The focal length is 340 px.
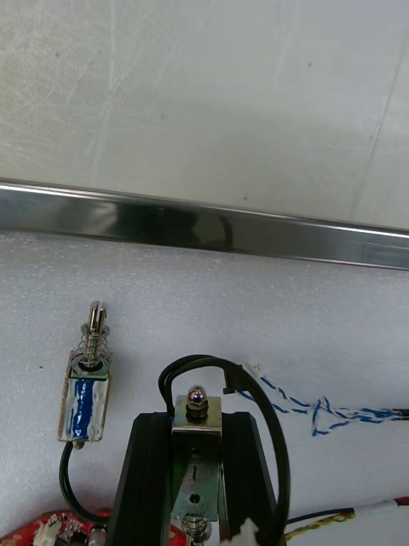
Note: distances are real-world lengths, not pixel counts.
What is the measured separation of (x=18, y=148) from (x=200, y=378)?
10.8 centimetres

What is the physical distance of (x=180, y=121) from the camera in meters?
0.109

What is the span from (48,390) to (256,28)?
0.487 feet

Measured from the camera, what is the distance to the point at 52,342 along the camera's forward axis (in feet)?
0.411

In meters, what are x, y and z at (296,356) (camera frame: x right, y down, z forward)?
(0.043, 0.040, 0.145)

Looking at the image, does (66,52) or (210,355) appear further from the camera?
(210,355)

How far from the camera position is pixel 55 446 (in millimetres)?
141

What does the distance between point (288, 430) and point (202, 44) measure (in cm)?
16.4

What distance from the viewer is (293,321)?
139mm

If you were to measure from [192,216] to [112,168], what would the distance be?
0.101 ft

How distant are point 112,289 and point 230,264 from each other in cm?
4.4

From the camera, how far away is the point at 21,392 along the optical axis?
0.428ft

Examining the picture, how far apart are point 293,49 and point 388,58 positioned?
0.035m

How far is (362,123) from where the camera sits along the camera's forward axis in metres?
0.119

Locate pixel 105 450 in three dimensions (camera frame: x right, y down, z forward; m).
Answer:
(-0.040, 0.082, 0.146)

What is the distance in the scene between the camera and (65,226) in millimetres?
111

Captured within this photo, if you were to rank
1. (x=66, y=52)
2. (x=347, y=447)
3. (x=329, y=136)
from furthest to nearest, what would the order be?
(x=347, y=447) > (x=329, y=136) > (x=66, y=52)

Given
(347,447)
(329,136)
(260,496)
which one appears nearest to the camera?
(260,496)

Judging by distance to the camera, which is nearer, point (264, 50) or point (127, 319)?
point (264, 50)

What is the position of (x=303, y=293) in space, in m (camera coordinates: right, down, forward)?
(0.043, 0.011, 0.135)

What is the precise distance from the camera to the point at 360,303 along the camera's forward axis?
0.463ft

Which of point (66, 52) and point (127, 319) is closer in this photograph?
point (66, 52)

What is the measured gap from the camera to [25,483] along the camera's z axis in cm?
14.5
